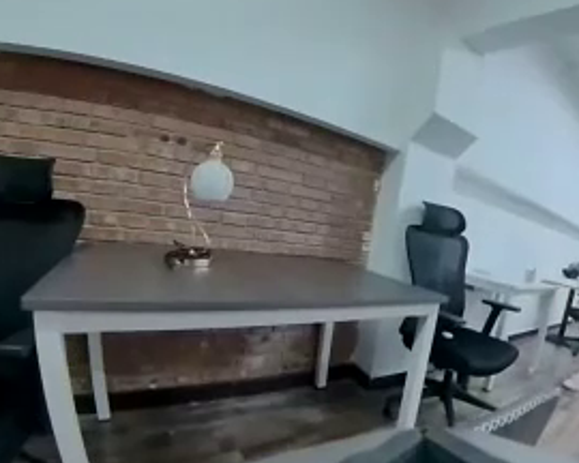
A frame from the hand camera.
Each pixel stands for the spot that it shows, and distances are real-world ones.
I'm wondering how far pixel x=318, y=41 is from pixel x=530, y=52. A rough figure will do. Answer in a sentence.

The straight-line distance between pixel x=530, y=52 and pixel x=318, y=41 is 7 ft.

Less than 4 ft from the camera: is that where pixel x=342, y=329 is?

Nope

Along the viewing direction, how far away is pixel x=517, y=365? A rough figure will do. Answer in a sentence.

The range from the camera to pixel x=517, y=365 is 7 ft.

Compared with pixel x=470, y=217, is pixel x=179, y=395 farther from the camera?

Nope

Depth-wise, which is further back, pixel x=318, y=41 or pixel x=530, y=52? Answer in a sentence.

Between pixel x=318, y=41 and pixel x=530, y=52, the object deeper in the scene is pixel x=530, y=52.

